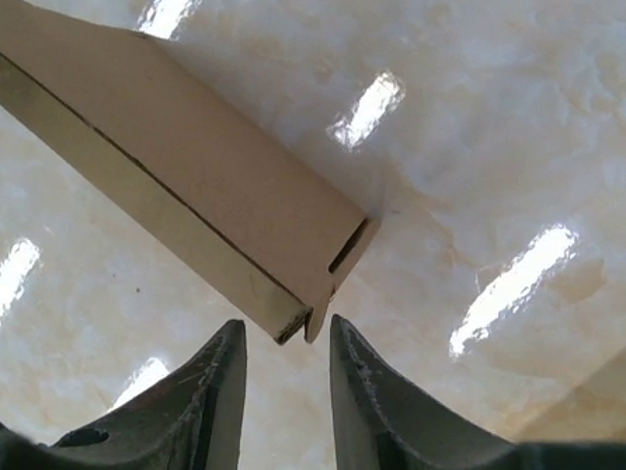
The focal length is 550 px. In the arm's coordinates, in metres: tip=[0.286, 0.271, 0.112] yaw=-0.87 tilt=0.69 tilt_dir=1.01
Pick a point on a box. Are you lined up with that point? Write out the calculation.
Box: pixel (243, 212)
Going straight down, the gripper lands at: (298, 316)
Gap right in the image ≈ -0.018 m
Gap up in the image ≈ 0.028 m
Image right, in the arm's axes = (cos(yaw), sin(yaw)) = (cos(-0.87), sin(-0.87)) = (0.645, -0.764)
Image up, in the arm's axes = (-sin(yaw), cos(yaw)) = (0.764, 0.645)
Move = gap right × image right + gap up × image up = -0.018 × (0.645, -0.764) + 0.028 × (0.764, 0.645) = (0.010, 0.032) m
Target = tip + move = (0.286, 0.271) + (0.010, 0.032) = (0.296, 0.303) m
Distance to move = √(0.010² + 0.032²) = 0.034 m
Lined up (within 0.02 m)? 0.034 ≥ 0.02, so no
